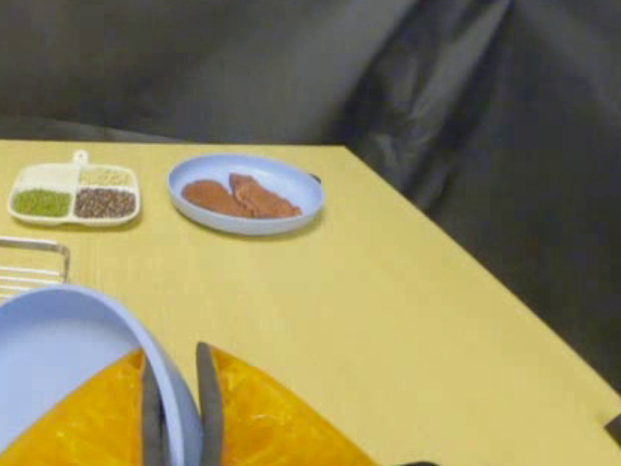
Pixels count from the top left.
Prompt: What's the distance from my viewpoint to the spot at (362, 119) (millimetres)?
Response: It's about 972 millimetres away.

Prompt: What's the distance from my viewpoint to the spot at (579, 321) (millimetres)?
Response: It's about 907 millimetres away.

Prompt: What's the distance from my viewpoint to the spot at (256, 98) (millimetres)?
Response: It's about 873 millimetres away.

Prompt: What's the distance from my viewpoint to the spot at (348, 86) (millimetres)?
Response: It's about 884 millimetres away.

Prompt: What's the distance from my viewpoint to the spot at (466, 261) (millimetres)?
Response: It's about 579 millimetres away.

